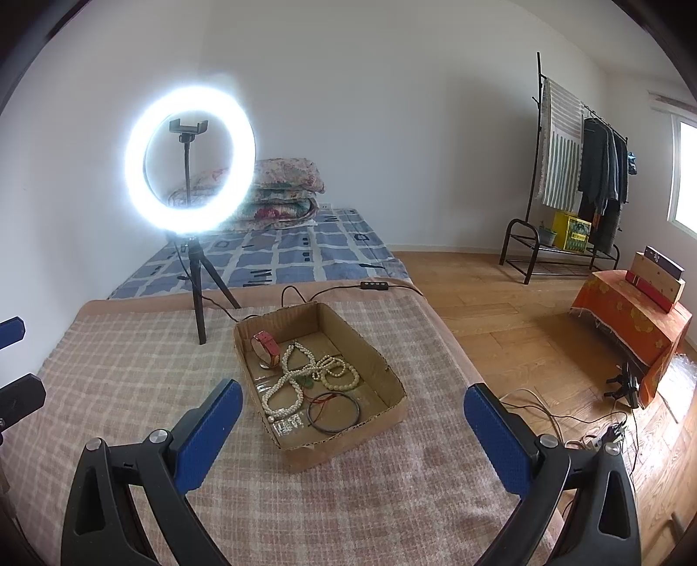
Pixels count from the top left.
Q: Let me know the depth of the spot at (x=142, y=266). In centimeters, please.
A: 83.2 centimeters.
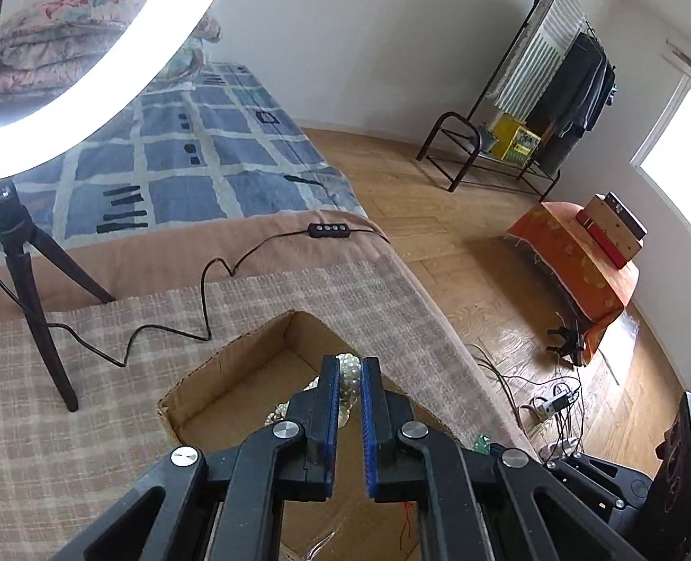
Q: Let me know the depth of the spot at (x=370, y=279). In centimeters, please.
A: 45.8 centimeters.
